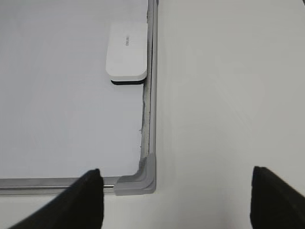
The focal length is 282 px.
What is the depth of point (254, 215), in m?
0.117
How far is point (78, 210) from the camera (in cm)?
9.0
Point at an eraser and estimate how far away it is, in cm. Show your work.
Position in the image: (127, 50)
Edges: (107, 53), (147, 53)
Span in the image = 147 - 107 = 40 px
Real span ~ 6.2 cm
Depth = focal length * real span / span in the image = 282 * 6.2 / 40 = 43.7 cm
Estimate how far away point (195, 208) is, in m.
0.325
